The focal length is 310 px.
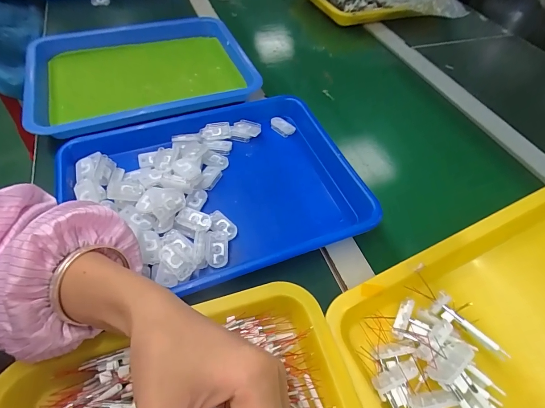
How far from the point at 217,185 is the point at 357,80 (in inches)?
22.15

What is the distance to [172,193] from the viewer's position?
34.0 cm

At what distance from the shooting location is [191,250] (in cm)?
31.6

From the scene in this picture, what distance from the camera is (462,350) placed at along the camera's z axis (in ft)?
0.775

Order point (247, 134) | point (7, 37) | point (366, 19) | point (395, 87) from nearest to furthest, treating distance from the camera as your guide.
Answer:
point (247, 134), point (366, 19), point (395, 87), point (7, 37)

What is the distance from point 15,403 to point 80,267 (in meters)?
0.118

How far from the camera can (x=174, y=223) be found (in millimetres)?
335

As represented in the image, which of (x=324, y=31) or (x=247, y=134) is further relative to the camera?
(x=324, y=31)

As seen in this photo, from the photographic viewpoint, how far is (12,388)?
229mm

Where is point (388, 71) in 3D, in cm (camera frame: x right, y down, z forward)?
(27.2, -31.3, 73.1)

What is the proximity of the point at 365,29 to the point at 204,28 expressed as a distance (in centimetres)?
35.6

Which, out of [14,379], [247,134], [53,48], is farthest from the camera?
[53,48]

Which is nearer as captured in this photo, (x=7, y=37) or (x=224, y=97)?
(x=224, y=97)

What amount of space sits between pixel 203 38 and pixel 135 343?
0.590 meters

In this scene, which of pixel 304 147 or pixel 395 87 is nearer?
pixel 304 147

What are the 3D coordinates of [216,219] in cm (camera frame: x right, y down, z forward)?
(-6.2, 1.7, 34.3)

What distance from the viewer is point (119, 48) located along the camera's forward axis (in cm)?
56.4

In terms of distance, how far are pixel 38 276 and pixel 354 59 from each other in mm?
756

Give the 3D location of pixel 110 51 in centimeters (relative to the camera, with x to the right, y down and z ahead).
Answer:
(-29.2, -27.5, 56.0)

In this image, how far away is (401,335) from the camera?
271 mm

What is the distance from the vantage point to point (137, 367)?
0.153 meters

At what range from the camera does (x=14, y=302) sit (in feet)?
0.646

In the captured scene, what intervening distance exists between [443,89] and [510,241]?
523 millimetres
